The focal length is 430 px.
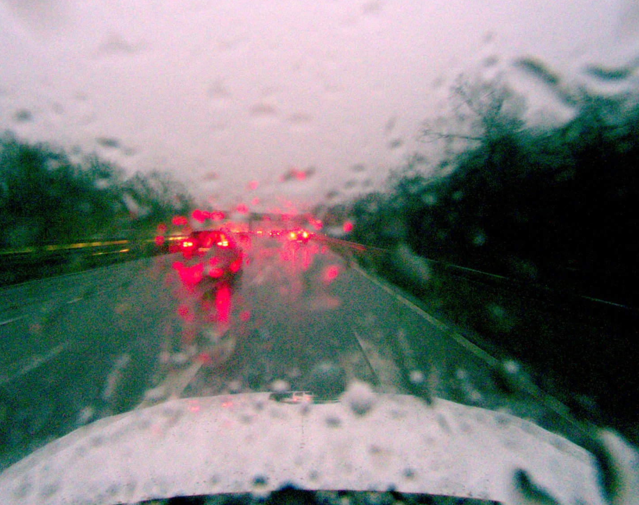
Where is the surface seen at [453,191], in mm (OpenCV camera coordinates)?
(5854, -2667, 19091)

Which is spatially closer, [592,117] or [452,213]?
[592,117]

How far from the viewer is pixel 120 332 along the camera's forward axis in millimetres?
6468

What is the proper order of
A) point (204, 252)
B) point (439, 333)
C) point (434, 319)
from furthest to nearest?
point (204, 252)
point (434, 319)
point (439, 333)

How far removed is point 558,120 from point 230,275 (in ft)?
45.4

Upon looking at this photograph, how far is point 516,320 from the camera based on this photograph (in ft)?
22.9

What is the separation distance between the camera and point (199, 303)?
1456cm

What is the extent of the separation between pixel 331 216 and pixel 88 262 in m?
47.0

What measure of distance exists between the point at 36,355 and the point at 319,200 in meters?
59.0

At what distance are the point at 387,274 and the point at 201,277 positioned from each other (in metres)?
6.17

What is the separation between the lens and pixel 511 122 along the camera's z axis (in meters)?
19.3

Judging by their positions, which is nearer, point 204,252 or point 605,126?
point 204,252

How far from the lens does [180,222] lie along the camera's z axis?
1421cm

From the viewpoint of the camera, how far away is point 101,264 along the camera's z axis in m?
19.3

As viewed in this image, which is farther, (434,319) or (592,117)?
(592,117)

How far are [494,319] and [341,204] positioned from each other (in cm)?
5735

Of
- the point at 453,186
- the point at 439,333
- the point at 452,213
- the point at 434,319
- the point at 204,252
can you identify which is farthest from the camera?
the point at 452,213

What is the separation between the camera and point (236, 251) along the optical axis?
14763 millimetres

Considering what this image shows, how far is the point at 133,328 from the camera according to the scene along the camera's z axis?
6.59 m

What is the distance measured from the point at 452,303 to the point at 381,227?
43.5 metres

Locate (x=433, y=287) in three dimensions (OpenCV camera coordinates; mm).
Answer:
(2771, 816, 10775)

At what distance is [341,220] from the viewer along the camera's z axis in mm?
63790

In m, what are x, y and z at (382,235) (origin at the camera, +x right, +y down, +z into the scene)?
(7.31, -2.08, 51.04)
